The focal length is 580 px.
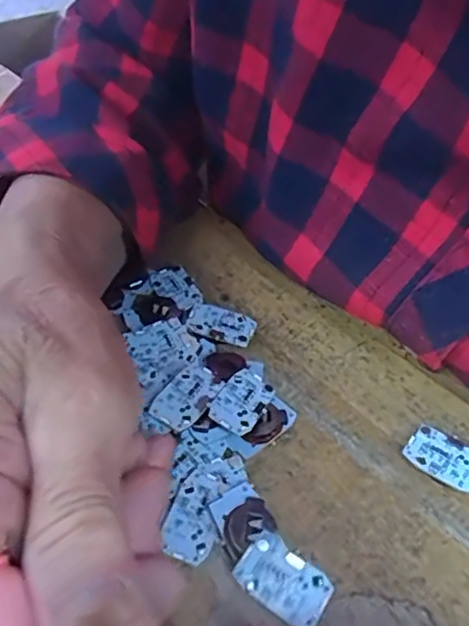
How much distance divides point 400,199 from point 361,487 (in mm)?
110

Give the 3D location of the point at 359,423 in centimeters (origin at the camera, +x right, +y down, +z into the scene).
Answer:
(5.1, 4.5, 23.3)

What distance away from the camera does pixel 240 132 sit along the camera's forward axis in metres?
0.279

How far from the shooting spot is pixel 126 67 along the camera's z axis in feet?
0.982

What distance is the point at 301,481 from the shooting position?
0.711 ft

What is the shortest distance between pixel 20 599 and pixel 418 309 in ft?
0.520

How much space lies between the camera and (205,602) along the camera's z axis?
7.43 inches

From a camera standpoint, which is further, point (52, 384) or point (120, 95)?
point (120, 95)

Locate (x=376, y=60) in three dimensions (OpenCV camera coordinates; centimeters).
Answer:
(5.0, -8.9, 20.1)

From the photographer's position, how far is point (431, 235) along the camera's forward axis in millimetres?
217

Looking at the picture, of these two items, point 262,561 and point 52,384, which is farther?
point 262,561

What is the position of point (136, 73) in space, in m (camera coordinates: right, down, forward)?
(-0.050, -0.123, 0.299)

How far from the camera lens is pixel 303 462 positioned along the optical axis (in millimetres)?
222

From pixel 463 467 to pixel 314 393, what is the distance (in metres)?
0.065

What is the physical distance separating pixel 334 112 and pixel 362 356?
0.341 ft

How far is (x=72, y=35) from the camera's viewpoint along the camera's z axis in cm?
30.9

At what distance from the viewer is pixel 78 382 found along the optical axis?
14.4cm

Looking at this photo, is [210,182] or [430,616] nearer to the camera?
[430,616]

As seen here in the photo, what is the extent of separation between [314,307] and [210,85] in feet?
0.381

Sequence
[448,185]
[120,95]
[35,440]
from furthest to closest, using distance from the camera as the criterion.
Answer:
[120,95] → [448,185] → [35,440]

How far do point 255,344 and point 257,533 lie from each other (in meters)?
0.090

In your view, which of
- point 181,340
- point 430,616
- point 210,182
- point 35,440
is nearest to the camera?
point 35,440

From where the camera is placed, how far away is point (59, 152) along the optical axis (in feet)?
0.794
